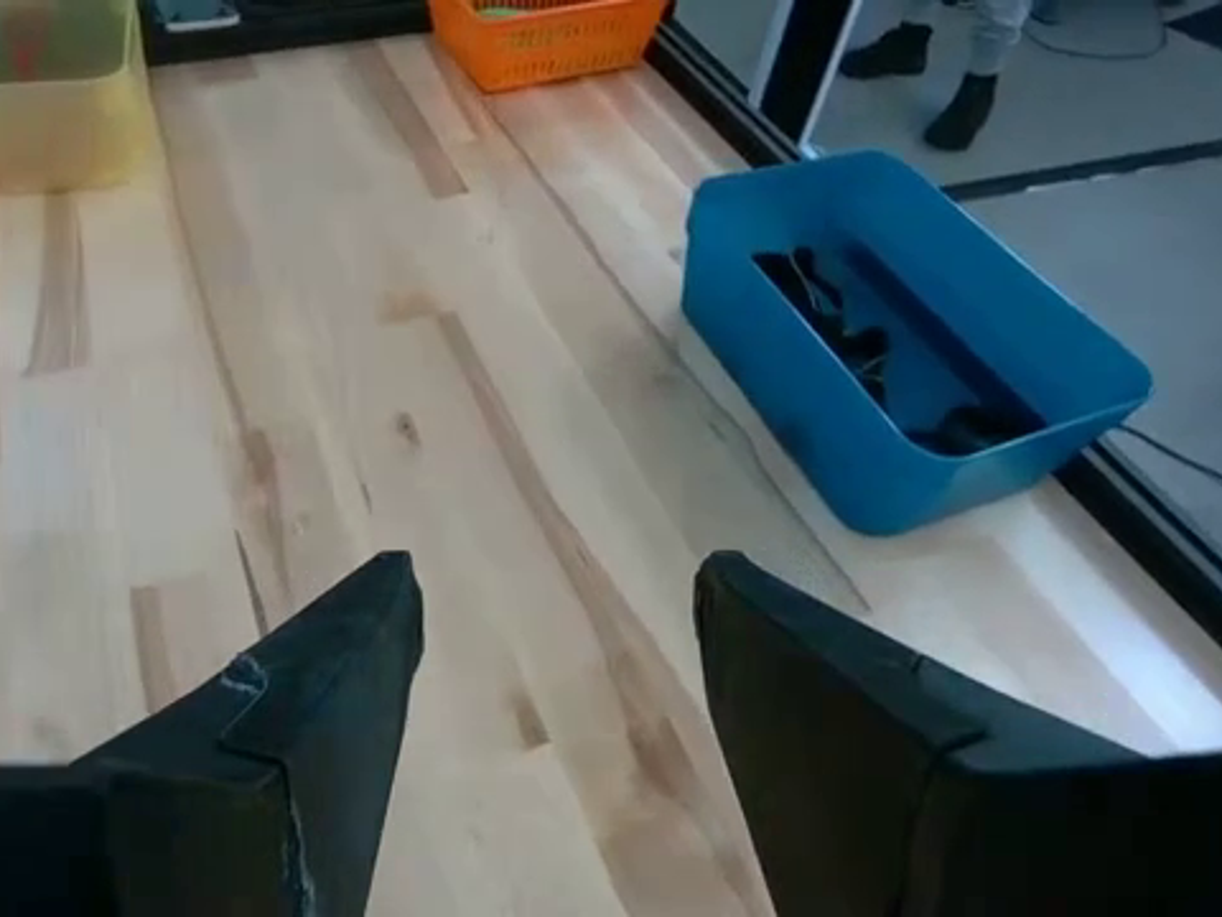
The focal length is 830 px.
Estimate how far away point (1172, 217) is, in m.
2.034
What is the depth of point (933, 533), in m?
0.359
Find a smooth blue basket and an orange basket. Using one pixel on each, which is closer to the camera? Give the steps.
Smooth blue basket: pixel (935, 284), depth ≈ 42.1 cm
Orange basket: pixel (523, 42), depth ≈ 54.2 cm
Comparison: 42.1 < 54.2
Closer to the camera: smooth blue basket
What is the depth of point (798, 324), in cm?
34.4
